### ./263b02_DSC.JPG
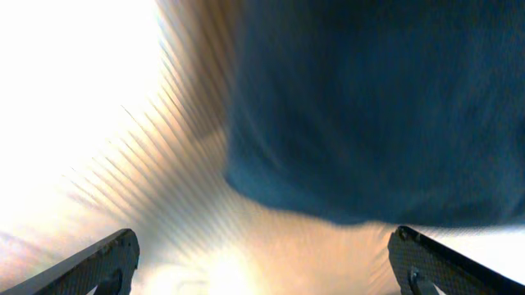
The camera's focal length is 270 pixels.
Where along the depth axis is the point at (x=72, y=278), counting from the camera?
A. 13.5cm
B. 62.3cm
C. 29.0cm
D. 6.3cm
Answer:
D
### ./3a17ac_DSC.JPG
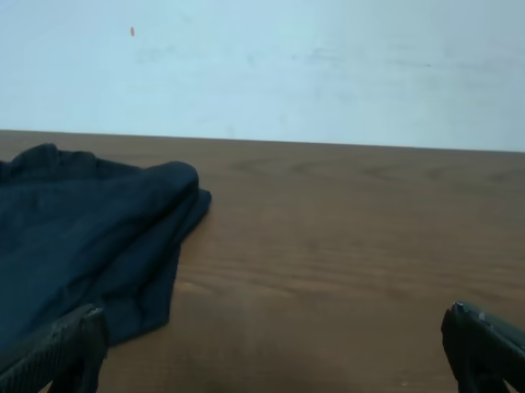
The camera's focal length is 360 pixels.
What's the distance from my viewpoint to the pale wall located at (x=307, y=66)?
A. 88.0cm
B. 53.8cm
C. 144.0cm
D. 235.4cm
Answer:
B
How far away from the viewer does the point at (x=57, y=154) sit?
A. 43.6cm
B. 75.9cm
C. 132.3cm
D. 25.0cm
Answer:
A
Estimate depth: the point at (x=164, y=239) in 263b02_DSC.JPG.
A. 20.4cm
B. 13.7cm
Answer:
A
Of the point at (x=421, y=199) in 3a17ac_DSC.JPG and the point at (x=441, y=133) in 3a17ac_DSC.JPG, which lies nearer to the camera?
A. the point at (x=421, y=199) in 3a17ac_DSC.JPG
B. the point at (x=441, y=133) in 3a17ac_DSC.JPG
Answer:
A
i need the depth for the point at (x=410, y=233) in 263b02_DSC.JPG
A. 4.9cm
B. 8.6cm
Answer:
B
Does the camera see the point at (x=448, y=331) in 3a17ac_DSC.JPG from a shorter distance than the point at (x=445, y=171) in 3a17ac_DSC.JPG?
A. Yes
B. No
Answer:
A
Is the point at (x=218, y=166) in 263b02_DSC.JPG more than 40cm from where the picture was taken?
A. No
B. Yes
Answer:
A
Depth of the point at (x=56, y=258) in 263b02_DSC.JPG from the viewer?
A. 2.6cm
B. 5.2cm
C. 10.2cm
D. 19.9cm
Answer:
D
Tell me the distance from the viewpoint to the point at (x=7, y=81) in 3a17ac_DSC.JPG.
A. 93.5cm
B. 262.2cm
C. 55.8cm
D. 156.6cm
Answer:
C
